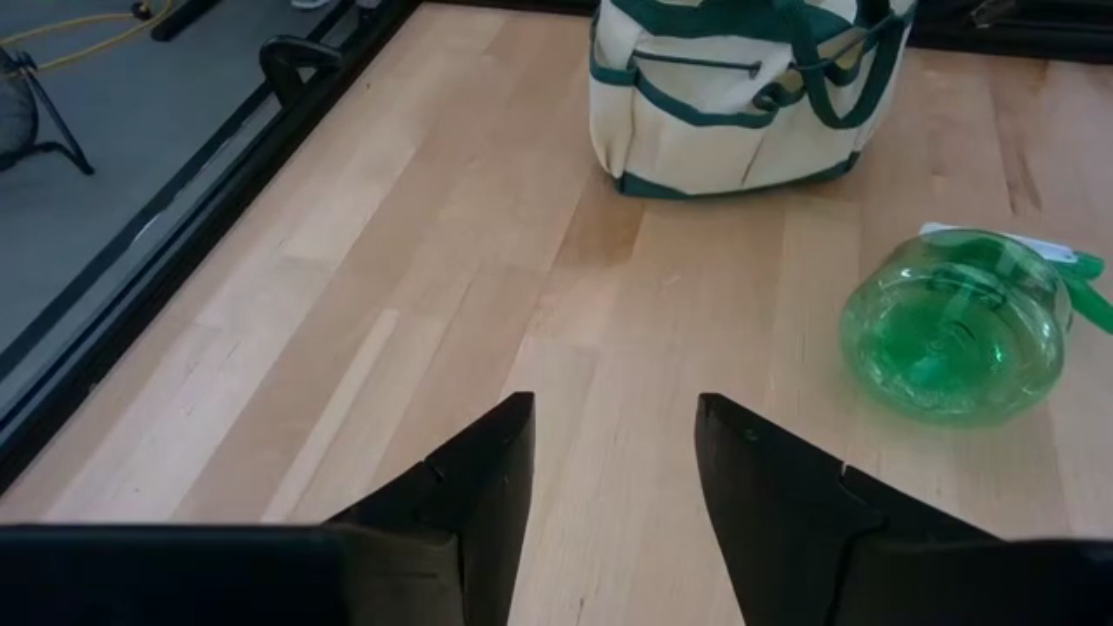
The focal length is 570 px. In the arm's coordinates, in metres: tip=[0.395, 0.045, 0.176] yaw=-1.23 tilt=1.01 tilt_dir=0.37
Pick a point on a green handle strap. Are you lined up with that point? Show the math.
Green handle strap: at (891, 26)
Going straight down, the gripper lands at: (602, 608)
Gap right in the image ≈ 0.162 m
Gap up in the image ≈ 0.249 m
Image right, in the arm's axes = (cos(yaw), sin(yaw)) = (cos(-1.23), sin(-1.23)) = (0.334, -0.942)
Image up, in the arm's axes = (-sin(yaw), cos(yaw)) = (0.942, 0.334)
Move = gap right × image right + gap up × image up = 0.162 × (0.334, -0.942) + 0.249 × (0.942, 0.334) = (0.289, -0.069) m
Target = tip + move = (0.395, 0.045) + (0.289, -0.069) = (0.684, -0.024) m
Distance to move = √(0.289² + (-0.069)²) = 0.297 m
Lined up (within 0.02 m)? 0.297 ≥ 0.02, so no
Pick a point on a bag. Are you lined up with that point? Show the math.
Bag: at (743, 84)
Going straight down, the gripper lands at: (602, 608)
Gap right in the image ≈ 0.086 m
Gap up in the image ≈ 0.238 m
Image right, in the arm's axes = (cos(yaw), sin(yaw)) = (cos(-1.23), sin(-1.23)) = (0.334, -0.942)
Image up, in the arm's axes = (-sin(yaw), cos(yaw)) = (0.942, 0.334)
Move = gap right × image right + gap up × image up = 0.086 × (0.334, -0.942) + 0.238 × (0.942, 0.334) = (0.253, -0.002) m
Target = tip + move = (0.395, 0.045) + (0.253, -0.002) = (0.648, 0.043) m
Distance to move = √(0.253² + (-0.002)²) = 0.253 m
Lined up (within 0.02 m)? 0.253 ≥ 0.02, so no
